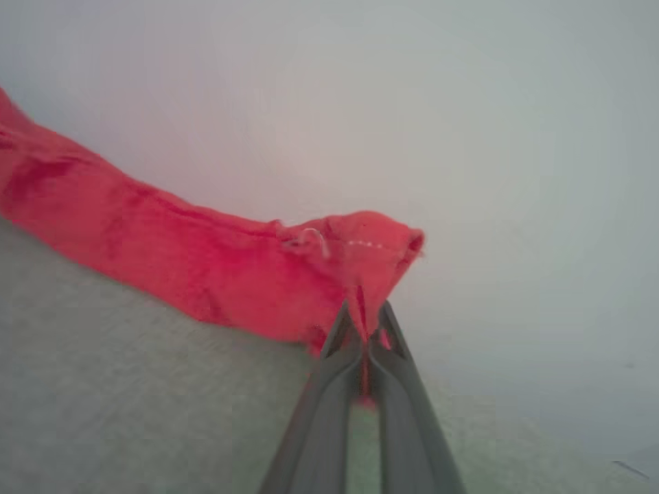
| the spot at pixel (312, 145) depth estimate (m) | 0.244 |
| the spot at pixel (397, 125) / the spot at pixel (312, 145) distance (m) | 0.064 |
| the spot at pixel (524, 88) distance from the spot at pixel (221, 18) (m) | 0.186 |
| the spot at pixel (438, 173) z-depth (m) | 0.219 |
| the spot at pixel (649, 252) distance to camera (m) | 0.194 |
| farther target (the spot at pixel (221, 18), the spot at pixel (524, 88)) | spot at pixel (221, 18) |
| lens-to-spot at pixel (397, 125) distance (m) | 0.211 |
